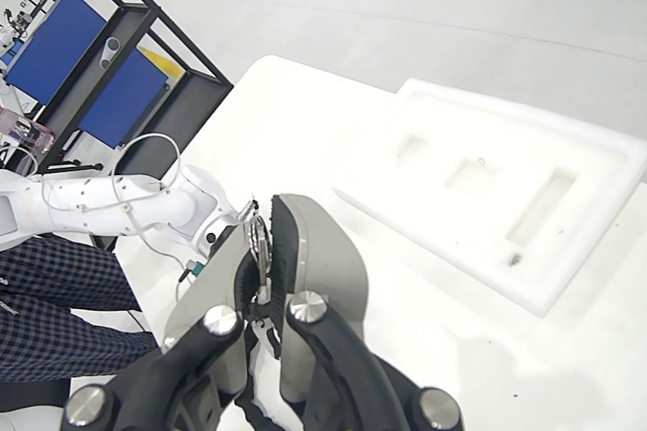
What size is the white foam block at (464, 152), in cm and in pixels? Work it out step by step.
True span ≈ 30.2 cm
Endpoints: (391, 109), (602, 234)
Apparent span = √((602 − 391)² + (234 − 109)²) = 245 px
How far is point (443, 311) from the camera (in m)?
0.409
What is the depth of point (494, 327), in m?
0.373
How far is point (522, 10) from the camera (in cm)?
121.3
